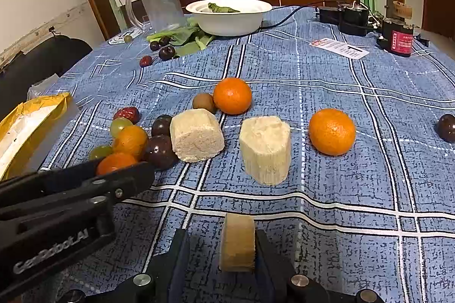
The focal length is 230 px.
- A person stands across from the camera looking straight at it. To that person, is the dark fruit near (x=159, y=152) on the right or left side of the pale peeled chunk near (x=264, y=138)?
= right
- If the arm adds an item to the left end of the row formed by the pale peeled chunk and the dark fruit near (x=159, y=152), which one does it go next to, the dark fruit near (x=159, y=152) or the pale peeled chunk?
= the dark fruit
